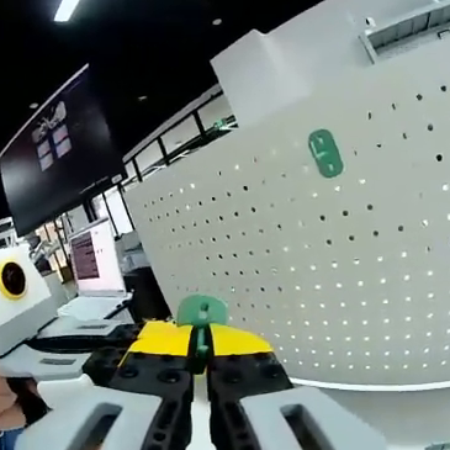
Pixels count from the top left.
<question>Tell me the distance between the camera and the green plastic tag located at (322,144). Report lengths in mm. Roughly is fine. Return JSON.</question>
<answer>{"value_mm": 216}</answer>
